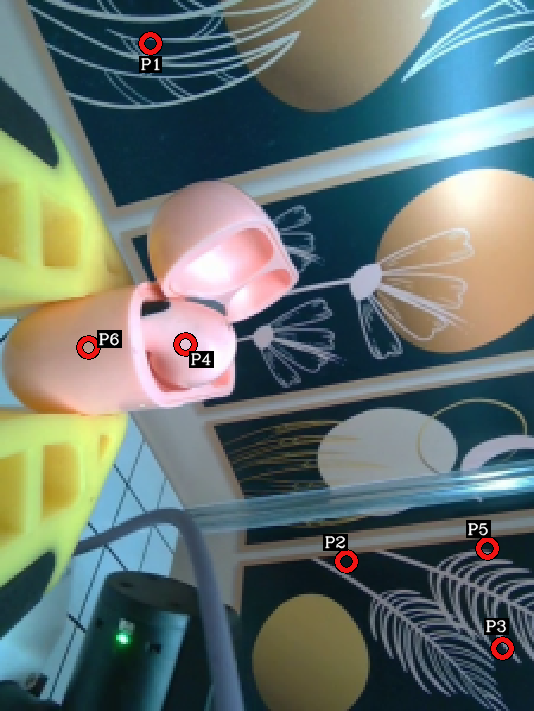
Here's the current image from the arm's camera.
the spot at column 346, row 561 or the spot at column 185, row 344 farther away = spot at column 346, row 561
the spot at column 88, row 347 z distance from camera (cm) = 6.6
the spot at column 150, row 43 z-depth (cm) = 46.8
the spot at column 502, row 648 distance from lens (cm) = 61.0
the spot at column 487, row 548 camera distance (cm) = 72.6
